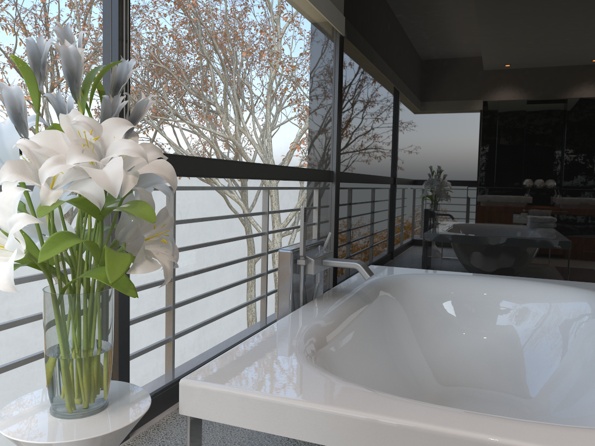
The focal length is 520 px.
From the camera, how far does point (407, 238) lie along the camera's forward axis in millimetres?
4108

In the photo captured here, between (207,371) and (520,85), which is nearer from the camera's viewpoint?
(207,371)

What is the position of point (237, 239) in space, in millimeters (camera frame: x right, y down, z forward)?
(-584, 213, 5052)

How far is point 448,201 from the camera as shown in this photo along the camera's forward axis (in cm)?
398

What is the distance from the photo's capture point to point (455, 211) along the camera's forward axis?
396cm

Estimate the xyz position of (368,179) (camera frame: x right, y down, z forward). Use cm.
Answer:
(58, -32, 419)

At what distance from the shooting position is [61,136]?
3.21 ft

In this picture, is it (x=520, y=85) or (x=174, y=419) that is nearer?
(x=174, y=419)

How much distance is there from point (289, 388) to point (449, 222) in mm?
3069

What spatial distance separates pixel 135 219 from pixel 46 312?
0.28 meters

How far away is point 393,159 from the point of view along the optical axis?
4.11 m

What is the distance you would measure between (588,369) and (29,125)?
2.17m

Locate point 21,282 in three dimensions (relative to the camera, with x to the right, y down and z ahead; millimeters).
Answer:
(-2127, 499, 3974)

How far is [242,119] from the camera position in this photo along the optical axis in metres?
13.5

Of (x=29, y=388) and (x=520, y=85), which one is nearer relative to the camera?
(x=29, y=388)

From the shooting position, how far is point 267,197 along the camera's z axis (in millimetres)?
5627

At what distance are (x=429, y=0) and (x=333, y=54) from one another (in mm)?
3937

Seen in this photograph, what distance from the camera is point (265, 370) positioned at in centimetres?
128

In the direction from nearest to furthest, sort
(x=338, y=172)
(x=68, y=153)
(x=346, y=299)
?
(x=68, y=153), (x=346, y=299), (x=338, y=172)

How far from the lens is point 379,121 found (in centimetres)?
414

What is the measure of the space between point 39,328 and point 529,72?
3552 mm

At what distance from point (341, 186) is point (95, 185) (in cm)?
341

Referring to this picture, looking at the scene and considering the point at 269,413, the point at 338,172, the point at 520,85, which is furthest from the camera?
the point at 338,172
